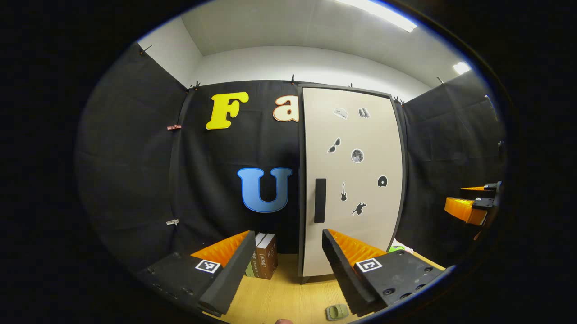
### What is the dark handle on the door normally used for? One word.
Opening

### What is the true 3D distance from the cabinet door at column 352, row 179 to the dark upright handle at column 320, row 200 (centimetres)? No need to be exact.
about 12 cm

### Quick one: depth of the cabinet door at column 352, row 179 (centimetres)? No need to be exact.
about 41 cm

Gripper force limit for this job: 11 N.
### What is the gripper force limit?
The gripper force limit is 11 N.

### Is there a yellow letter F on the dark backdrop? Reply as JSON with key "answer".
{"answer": "yes"}

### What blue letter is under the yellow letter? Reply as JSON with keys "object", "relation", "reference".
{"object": "blue letter U", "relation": "under", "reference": "yellow letter F"}

### Find the distance between the dark upright handle at column 320, row 200 and the camera. Measure in centimetres. No need to be exact.
about 39 cm

### Could you estimate how much farther the surface at column 256, row 219 is from the camera than the surface at column 387, row 139 (centimetres)? No need to be exact.
about 41 cm

